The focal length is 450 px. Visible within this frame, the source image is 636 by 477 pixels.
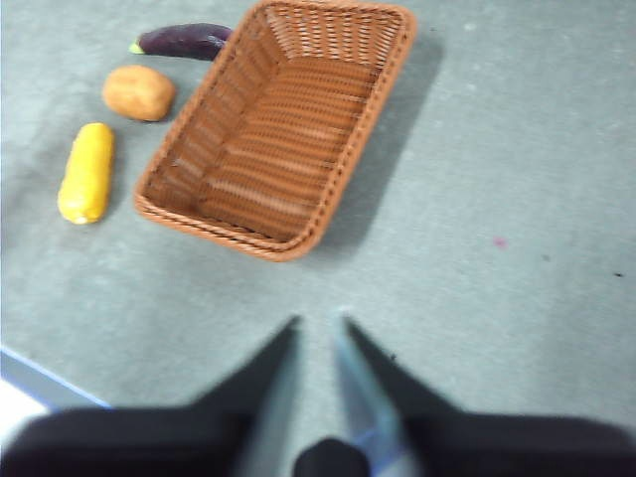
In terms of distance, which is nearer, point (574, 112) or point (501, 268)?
point (501, 268)

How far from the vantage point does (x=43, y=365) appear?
42.2 cm

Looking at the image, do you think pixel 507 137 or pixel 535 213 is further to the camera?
pixel 507 137

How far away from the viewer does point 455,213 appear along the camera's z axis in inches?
15.68

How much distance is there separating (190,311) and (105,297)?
0.308 feet

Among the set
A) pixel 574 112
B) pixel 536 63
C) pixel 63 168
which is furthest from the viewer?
pixel 63 168

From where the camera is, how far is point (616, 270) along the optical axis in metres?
0.351

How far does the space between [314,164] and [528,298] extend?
0.750 feet

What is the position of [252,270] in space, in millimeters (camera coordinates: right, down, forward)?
(-68, 32, 418)

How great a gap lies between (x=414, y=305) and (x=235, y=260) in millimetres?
173

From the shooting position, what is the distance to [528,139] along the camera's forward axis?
414 mm

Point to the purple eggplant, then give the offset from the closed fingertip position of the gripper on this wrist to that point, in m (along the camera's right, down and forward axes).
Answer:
(184, 39), offset (-0.172, -0.267, 0.415)

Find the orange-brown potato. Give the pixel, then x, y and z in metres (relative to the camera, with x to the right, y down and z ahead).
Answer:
(139, 92), at (-0.207, -0.161, 0.502)

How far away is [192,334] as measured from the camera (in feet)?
1.325

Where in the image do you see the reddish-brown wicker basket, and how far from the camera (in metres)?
(279, 128), 0.477 metres

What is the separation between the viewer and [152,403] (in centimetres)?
38.4

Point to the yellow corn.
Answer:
[85,171]

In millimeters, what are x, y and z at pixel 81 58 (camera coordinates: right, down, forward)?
(-334, -246, 616)

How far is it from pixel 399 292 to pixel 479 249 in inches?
3.01

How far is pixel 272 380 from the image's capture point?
8.8 cm

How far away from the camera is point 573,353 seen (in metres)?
0.333
